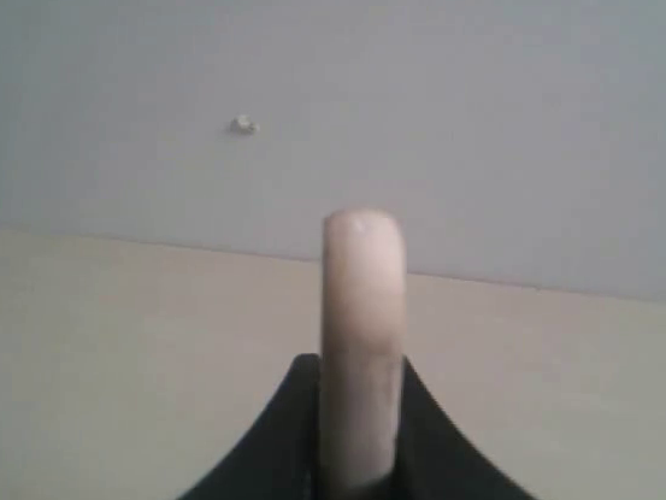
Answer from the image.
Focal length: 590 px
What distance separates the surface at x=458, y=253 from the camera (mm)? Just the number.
478
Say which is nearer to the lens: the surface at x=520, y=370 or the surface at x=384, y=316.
surface at x=384, y=316
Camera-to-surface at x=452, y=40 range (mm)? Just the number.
400
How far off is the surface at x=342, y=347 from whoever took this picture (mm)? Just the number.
81
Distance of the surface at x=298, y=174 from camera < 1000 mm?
yes
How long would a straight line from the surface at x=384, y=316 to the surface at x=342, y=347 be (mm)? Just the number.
7
